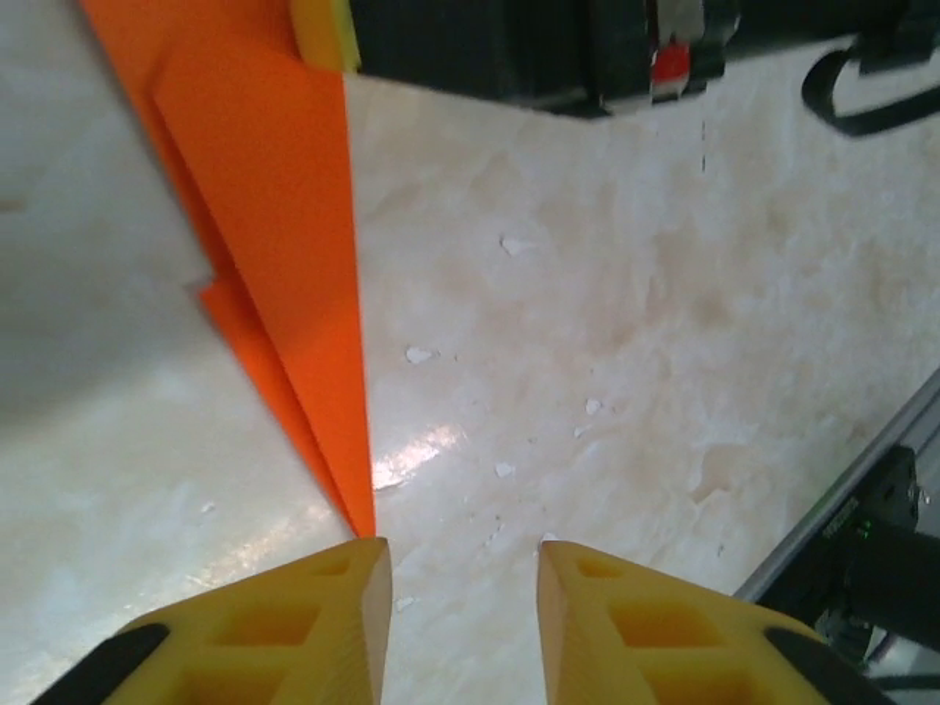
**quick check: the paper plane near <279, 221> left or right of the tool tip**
Left.

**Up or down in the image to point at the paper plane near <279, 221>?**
Up.

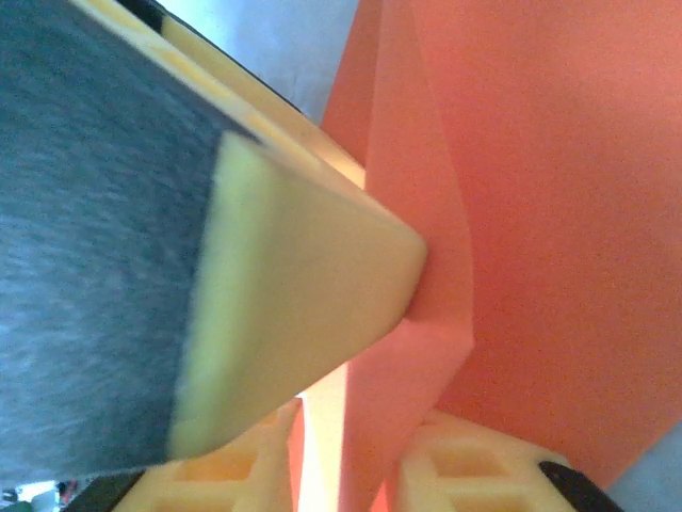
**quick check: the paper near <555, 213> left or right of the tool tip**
Right.

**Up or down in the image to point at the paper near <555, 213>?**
Up.

